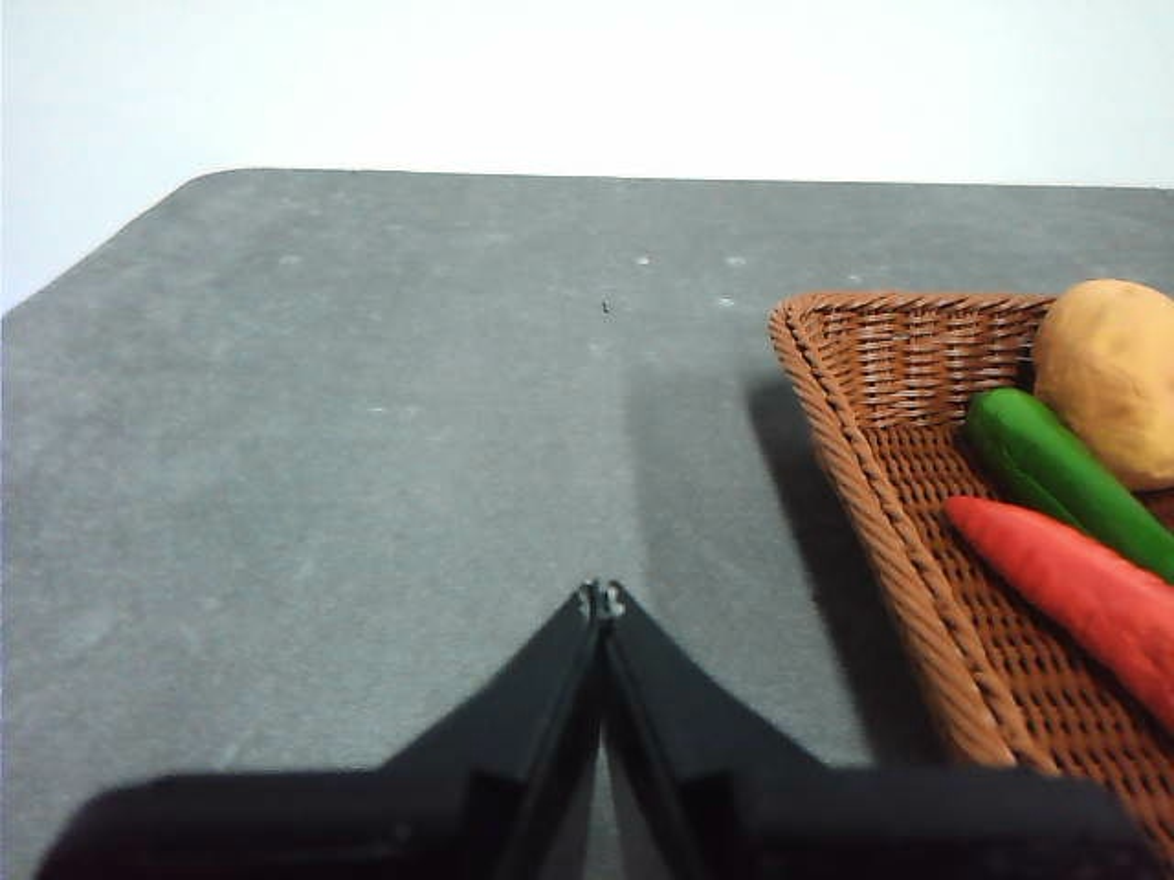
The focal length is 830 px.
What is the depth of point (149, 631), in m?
0.278
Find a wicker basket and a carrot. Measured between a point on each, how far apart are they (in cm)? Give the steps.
Wicker basket: at (886, 367), depth ≈ 38.2 cm
Carrot: at (1114, 605), depth ≈ 25.2 cm
Difference across the image ≈ 8.7 cm
Depth difference = 38.2 − 25.2 = 13.0 cm
Straight-line distance = √(difference across the image² + depth difference²) = √(8.7² + 13.0²) = 15.6 cm
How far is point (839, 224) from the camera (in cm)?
65.2
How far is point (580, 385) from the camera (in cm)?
43.0
